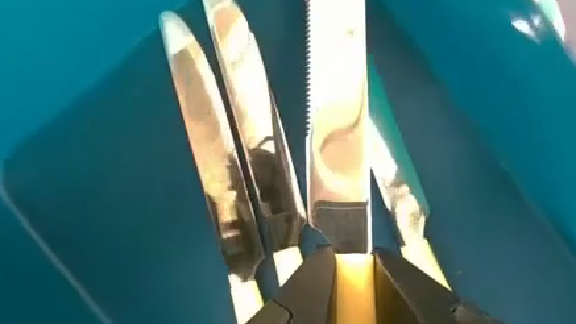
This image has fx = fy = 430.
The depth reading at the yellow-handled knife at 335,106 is 0.096 meters.
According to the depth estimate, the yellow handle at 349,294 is 0.088 meters from the camera.
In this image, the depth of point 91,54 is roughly 0.165 meters.
